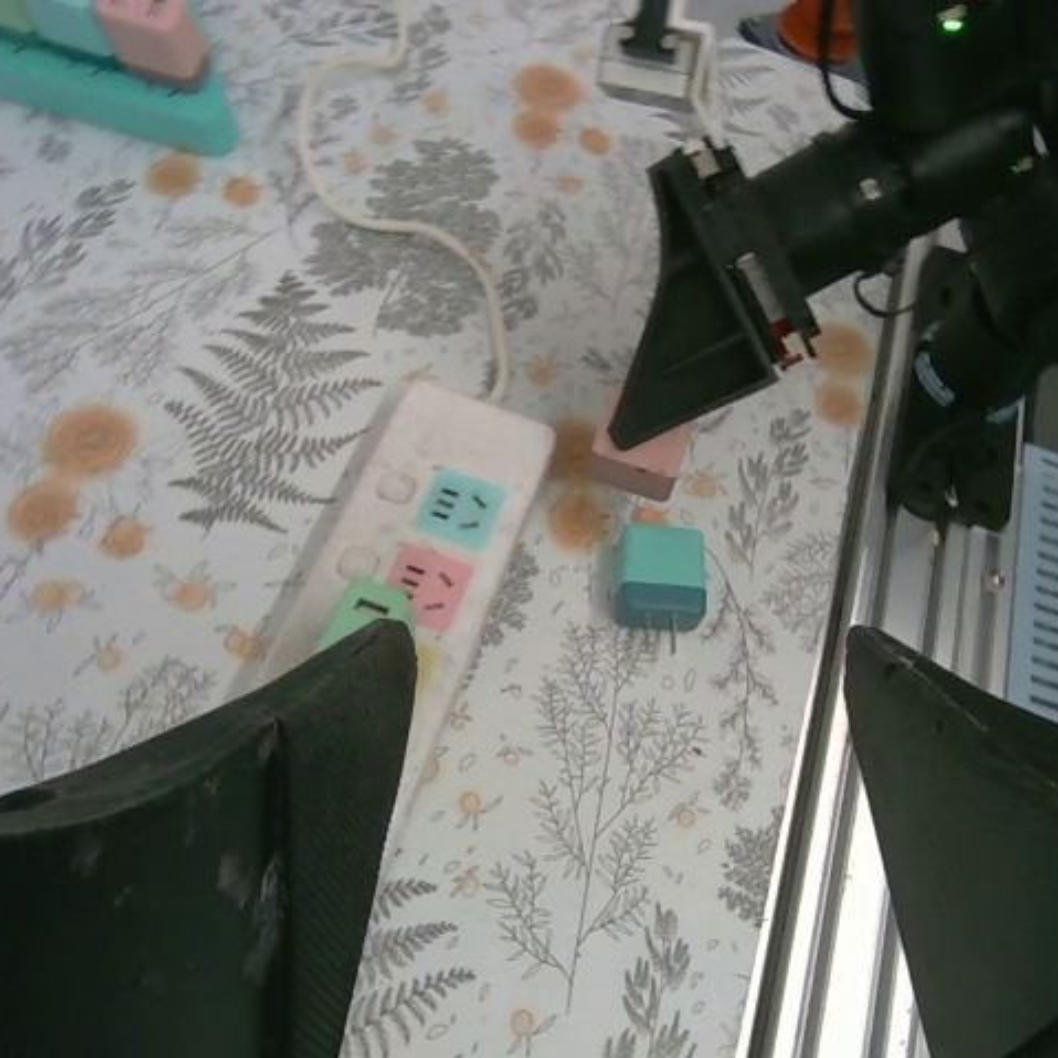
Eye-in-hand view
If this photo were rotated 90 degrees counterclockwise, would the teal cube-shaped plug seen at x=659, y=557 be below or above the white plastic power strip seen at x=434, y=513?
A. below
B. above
B
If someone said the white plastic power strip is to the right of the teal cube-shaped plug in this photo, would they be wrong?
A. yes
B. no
A
